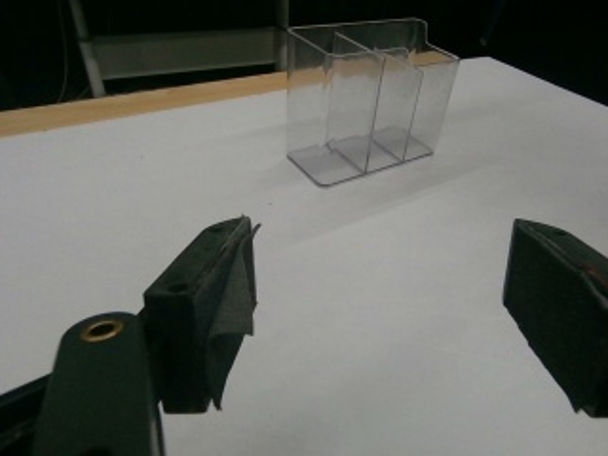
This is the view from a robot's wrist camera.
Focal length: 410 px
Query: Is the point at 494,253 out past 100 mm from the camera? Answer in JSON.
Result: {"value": true}
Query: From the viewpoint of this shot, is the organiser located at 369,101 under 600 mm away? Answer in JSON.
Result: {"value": true}
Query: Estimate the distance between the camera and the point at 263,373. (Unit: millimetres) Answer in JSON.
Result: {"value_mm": 200}
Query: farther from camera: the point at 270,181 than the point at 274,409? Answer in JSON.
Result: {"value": true}
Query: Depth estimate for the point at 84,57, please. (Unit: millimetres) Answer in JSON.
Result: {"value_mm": 1444}
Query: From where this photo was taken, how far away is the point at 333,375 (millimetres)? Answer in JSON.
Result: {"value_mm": 200}
